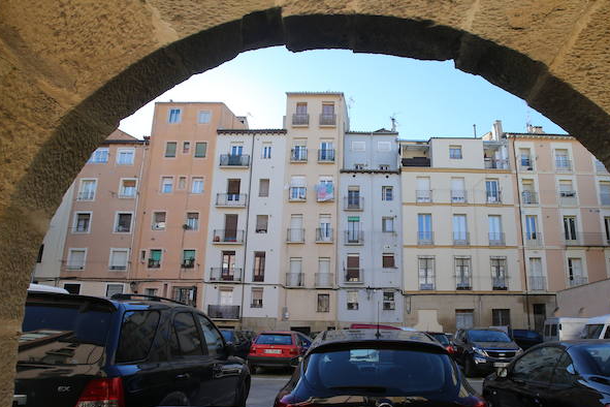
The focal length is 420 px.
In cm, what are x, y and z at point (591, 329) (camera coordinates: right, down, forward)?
(963, 420, 1263)

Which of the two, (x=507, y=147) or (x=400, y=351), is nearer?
(x=400, y=351)

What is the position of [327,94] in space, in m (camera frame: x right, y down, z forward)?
(2.06, -8.66, 35.06)

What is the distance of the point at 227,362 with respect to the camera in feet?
17.0

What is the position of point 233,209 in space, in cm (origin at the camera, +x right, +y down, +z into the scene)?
(-510, 58, 3239)

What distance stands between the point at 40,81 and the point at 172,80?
44 centimetres

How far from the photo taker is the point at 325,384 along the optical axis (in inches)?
118

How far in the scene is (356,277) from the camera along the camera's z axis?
29.7 meters

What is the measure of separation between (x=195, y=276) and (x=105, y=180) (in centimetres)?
1042

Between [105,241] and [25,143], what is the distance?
33585 mm

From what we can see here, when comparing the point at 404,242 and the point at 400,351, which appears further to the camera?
the point at 404,242

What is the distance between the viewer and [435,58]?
176 cm

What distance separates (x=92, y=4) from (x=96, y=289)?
109 ft

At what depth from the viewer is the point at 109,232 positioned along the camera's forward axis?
107 ft

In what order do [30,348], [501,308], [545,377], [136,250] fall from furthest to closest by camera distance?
[136,250] > [501,308] > [545,377] > [30,348]

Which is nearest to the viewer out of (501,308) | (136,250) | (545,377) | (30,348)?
(30,348)

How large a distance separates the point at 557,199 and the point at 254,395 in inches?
1126

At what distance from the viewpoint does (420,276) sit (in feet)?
93.9

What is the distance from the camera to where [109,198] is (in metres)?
33.5

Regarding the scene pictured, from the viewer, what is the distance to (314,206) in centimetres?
3192

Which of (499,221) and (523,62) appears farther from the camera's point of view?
(499,221)

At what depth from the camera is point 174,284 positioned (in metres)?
30.5

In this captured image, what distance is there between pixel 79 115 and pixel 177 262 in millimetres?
30865
